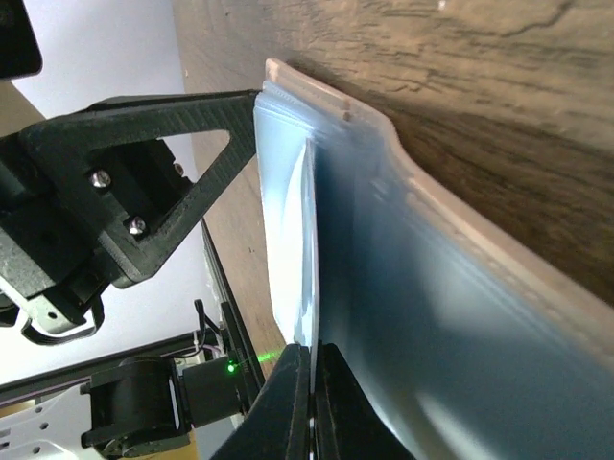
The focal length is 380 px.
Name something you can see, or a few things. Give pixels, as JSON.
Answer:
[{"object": "clear sleeve", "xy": [288, 240]}]

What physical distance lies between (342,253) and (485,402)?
5.0cm

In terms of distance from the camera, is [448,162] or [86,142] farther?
[86,142]

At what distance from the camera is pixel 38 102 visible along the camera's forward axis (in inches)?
18.63

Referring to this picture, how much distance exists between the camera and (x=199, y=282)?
72.0 cm

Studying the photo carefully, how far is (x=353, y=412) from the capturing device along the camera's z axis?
0.197 feet

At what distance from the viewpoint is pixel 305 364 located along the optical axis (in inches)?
3.16

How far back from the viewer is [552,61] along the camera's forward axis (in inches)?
1.89

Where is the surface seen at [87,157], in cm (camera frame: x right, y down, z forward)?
(-7.5, -2.5, 12.9)

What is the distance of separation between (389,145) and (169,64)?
0.515 metres

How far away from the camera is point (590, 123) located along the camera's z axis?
0.045 meters

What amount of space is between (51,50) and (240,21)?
406 mm

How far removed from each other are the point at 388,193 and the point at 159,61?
0.518 meters

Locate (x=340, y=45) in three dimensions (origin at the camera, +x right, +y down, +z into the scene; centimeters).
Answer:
(0.9, -4.8, 9.7)

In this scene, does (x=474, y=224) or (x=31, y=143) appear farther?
(x=31, y=143)

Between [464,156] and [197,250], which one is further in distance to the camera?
[197,250]

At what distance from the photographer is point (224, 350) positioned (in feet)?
1.508

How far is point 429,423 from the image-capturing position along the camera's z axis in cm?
8.1
